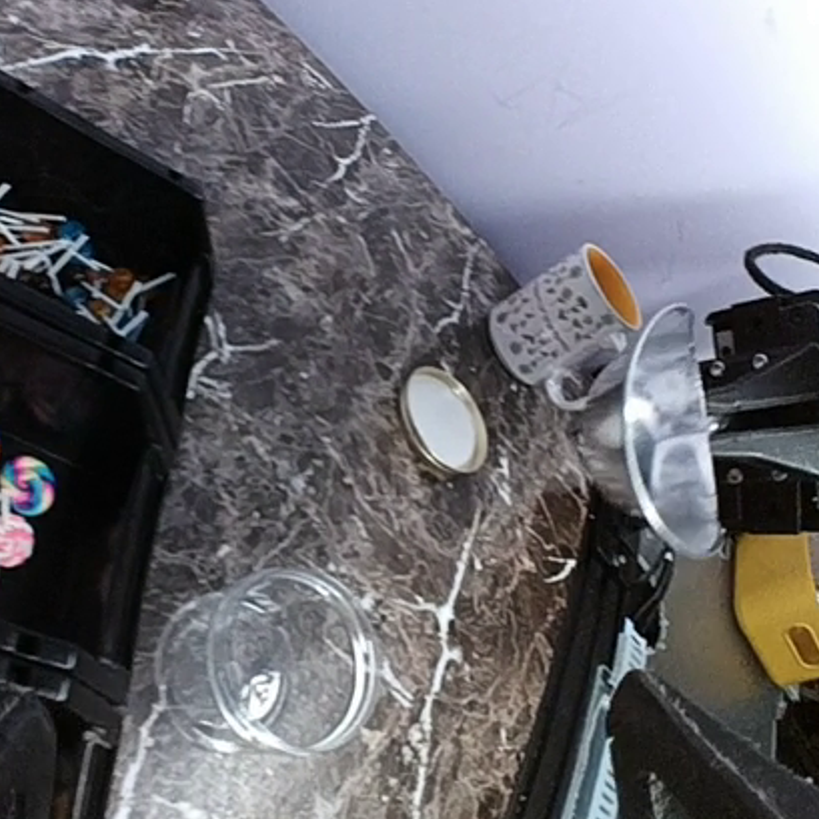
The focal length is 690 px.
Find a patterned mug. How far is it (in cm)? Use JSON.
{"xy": [581, 303], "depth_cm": 54.8}
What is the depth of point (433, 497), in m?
0.466
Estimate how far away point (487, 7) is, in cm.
65.3
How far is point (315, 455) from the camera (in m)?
0.417
